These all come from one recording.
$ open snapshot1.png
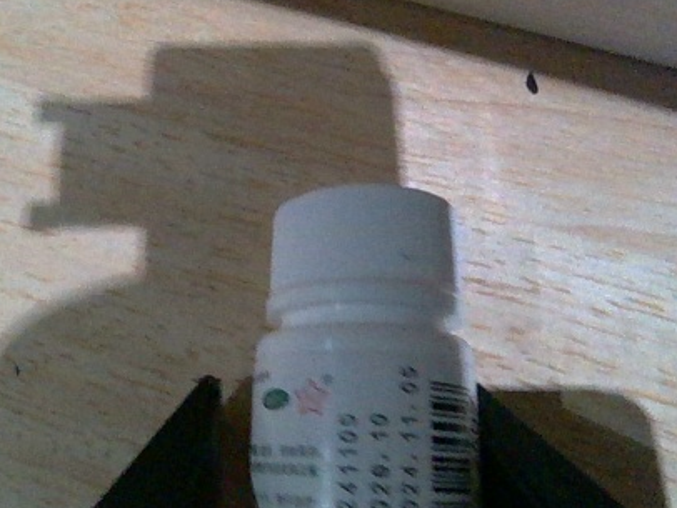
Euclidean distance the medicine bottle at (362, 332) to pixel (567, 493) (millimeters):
30
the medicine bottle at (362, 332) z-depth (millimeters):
84
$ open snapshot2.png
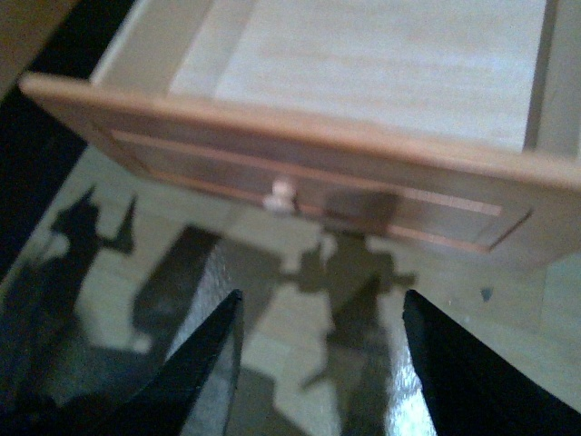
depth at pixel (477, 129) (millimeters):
277
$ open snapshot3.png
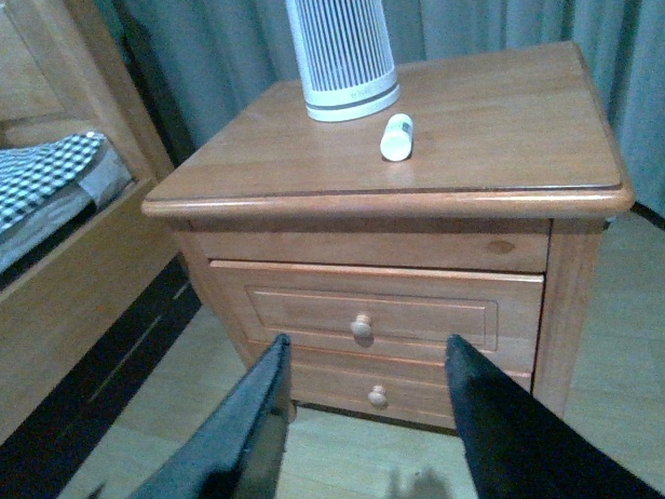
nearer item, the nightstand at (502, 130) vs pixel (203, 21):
nightstand at (502, 130)
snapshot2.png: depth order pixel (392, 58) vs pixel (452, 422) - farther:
pixel (392, 58)
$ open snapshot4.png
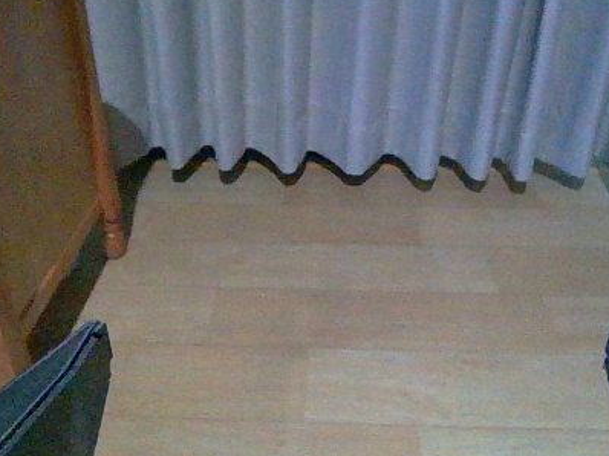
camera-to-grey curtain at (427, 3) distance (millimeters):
1024
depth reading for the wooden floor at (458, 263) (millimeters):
1019
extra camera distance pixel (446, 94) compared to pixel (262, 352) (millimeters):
242
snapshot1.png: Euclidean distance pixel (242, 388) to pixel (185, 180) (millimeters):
37
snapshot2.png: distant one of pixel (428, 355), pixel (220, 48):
pixel (220, 48)
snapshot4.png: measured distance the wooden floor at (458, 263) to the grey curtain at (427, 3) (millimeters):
445
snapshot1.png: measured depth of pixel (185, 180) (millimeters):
113
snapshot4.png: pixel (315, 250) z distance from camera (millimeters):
1058
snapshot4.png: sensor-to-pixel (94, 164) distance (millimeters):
925
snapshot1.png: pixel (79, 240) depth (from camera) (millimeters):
109
